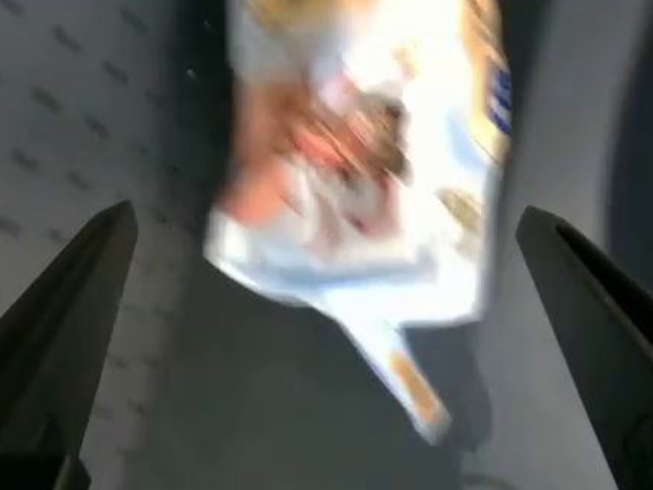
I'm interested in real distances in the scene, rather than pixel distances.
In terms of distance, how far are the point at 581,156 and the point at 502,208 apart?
1.40 inches

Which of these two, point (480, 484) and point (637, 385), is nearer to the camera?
point (637, 385)

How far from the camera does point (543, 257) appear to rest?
0.115m

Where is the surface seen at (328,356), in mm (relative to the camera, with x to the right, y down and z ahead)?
(0, 51, 227)

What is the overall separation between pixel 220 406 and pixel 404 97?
179 millimetres

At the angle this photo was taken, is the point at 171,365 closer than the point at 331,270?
No

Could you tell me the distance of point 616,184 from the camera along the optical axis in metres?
0.198

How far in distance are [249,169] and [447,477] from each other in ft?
0.476

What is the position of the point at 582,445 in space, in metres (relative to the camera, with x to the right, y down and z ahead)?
(0.091, 0.072, 0.184)

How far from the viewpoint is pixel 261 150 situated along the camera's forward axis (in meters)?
0.136

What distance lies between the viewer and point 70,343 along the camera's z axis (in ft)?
0.274

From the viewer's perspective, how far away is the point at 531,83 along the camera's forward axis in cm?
21.7

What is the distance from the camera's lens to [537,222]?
11.9 cm

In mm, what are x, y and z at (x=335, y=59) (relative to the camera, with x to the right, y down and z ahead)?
(2, -50, 134)

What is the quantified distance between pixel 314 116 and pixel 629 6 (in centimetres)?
16.2

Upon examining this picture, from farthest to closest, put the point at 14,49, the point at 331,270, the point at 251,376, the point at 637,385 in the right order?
the point at 251,376 → the point at 14,49 → the point at 331,270 → the point at 637,385

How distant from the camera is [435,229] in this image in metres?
0.132

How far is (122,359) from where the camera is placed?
0.247 metres

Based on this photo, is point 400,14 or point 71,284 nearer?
point 71,284

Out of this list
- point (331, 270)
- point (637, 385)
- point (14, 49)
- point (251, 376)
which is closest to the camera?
point (637, 385)

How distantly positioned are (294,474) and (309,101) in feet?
0.548

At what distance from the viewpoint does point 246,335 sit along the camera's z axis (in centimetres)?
24.5

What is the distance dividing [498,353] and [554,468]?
44 millimetres
